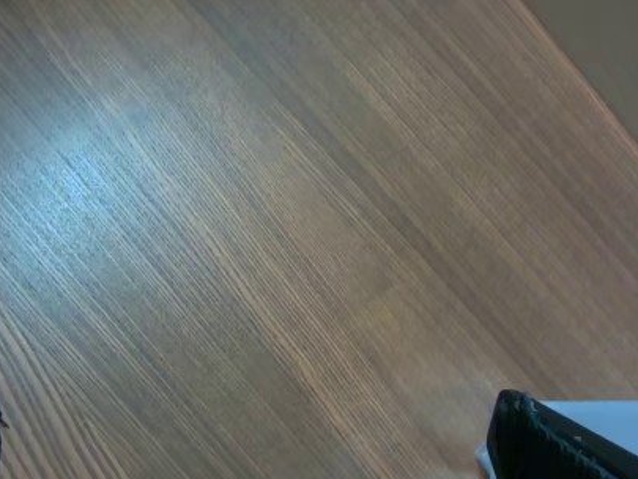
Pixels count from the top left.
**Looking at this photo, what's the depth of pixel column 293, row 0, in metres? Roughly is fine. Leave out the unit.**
0.41

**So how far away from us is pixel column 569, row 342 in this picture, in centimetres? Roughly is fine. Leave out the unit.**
43

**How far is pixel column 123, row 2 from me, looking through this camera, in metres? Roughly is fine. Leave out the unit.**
0.36

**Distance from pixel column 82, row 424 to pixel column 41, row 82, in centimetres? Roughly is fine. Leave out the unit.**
23

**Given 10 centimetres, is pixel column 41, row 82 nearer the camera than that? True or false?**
false

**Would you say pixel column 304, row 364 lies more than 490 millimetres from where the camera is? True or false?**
false

